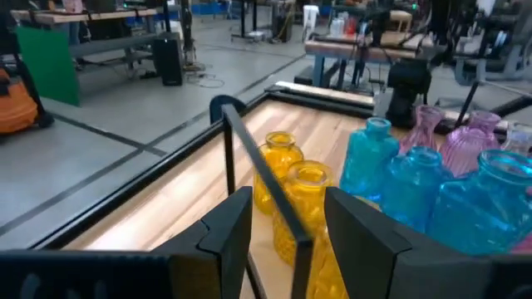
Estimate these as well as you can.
distance from fingertips to the yellow vase at (281,153), in inches? Number only.
Answer:
8.0
